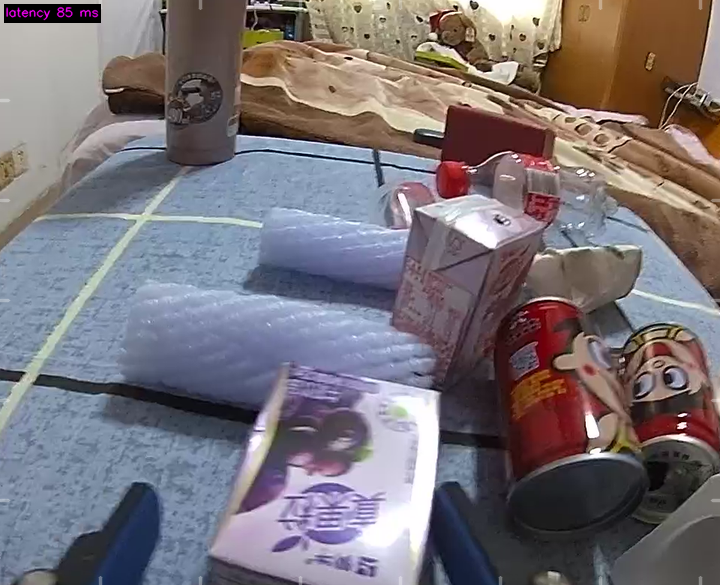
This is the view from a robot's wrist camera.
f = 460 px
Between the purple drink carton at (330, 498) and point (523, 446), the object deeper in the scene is point (523, 446).
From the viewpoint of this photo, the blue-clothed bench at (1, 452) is 12.3 cm away.
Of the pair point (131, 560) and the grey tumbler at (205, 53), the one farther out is the grey tumbler at (205, 53).
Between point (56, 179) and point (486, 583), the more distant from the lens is point (56, 179).
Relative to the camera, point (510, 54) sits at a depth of 234.7 cm.
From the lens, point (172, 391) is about 16.1 cm away.
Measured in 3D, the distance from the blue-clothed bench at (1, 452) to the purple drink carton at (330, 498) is 12.5 cm.
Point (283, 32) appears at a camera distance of 202.5 cm.
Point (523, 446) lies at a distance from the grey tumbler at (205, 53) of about 35.2 cm.
